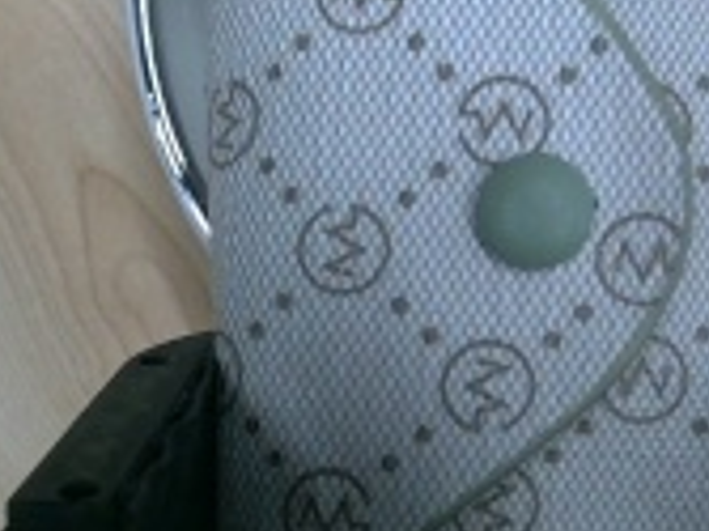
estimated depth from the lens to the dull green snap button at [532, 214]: 83 mm.
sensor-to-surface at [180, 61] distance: 135 mm.
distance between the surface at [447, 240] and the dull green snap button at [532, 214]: 8 mm.
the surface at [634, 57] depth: 84 mm.
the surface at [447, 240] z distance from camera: 85 mm.
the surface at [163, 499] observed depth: 75 mm.
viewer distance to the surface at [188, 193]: 130 mm.
